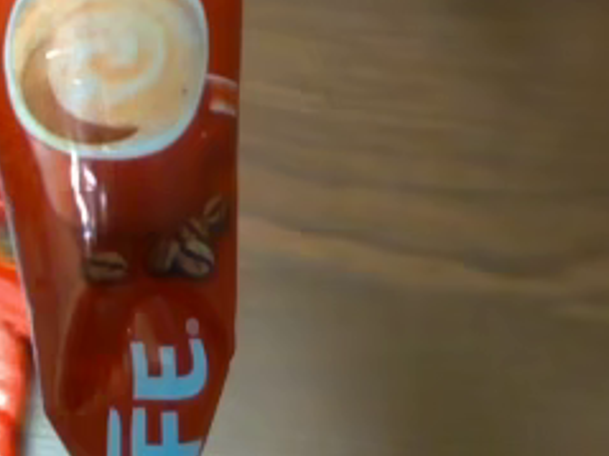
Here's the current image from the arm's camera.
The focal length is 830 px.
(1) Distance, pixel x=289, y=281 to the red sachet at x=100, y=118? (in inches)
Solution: About 13.6 inches, straight-line.
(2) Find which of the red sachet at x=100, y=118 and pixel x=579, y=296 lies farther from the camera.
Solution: Pixel x=579, y=296, it's more distant.
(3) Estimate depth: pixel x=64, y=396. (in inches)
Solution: The camera is 2.8 inches from pixel x=64, y=396.
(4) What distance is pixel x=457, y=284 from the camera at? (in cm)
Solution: About 42.2 centimetres from the camera.
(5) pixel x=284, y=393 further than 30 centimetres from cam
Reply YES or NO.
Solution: YES
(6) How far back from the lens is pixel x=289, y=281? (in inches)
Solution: Approximately 16.2 inches.
